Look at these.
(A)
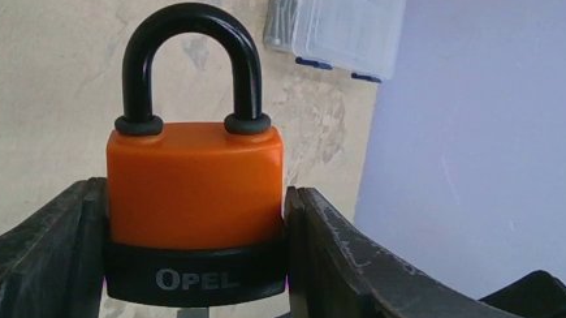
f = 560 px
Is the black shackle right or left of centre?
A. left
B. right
A
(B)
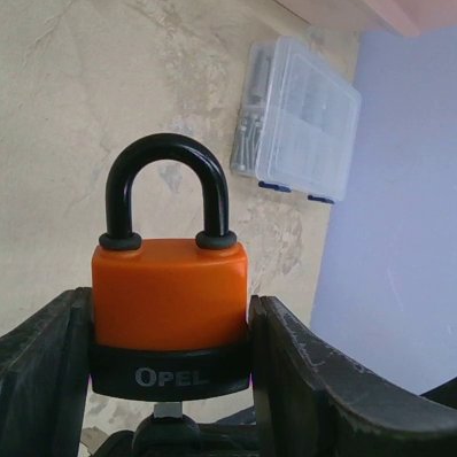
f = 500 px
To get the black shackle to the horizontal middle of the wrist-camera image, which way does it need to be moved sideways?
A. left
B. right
B
